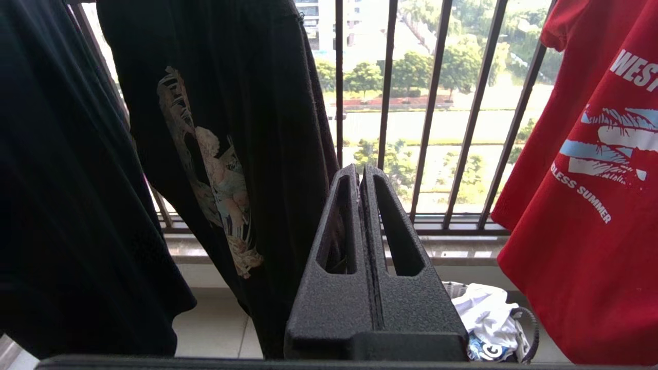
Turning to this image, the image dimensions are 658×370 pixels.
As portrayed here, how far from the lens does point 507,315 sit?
90.3 cm

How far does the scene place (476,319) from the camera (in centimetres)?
92.1

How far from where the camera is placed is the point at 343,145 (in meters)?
1.099

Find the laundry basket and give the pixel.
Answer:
[532, 323]

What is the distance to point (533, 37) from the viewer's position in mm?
879

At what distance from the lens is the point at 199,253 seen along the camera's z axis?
121.5 centimetres

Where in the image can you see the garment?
[590,205]

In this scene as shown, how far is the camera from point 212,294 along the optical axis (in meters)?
1.378

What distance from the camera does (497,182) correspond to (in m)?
1.131
